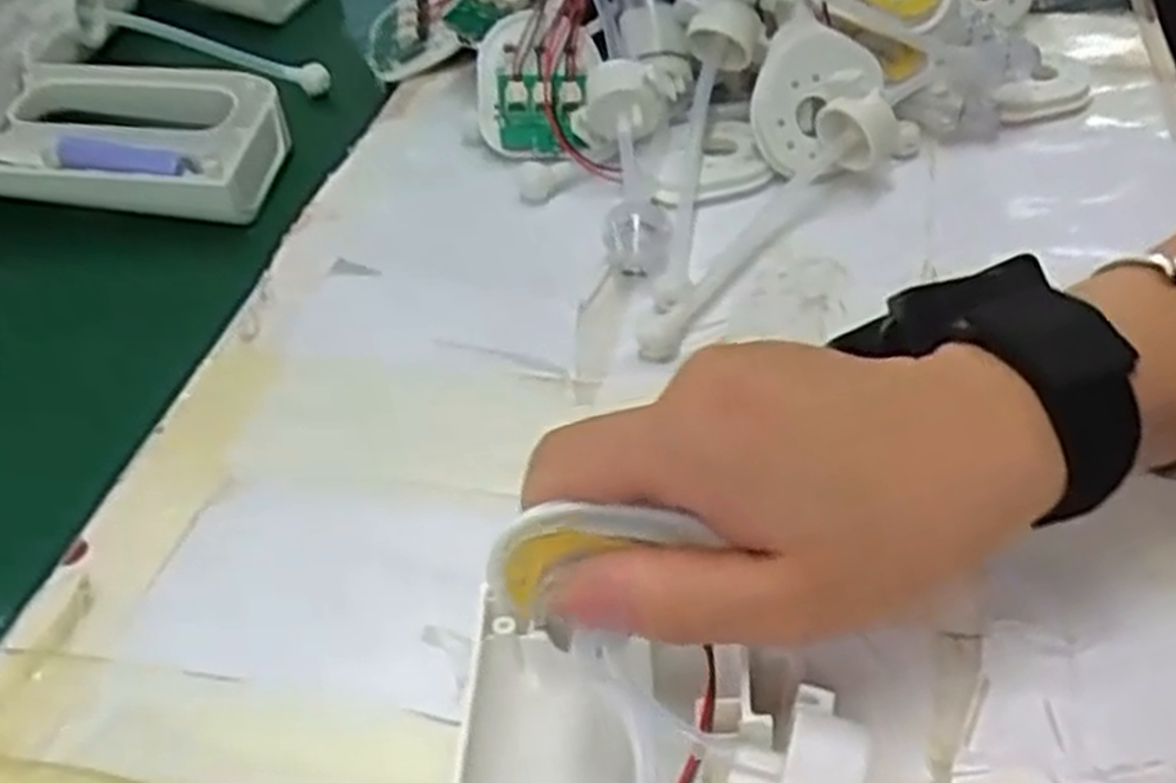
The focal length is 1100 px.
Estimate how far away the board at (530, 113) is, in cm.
43.0
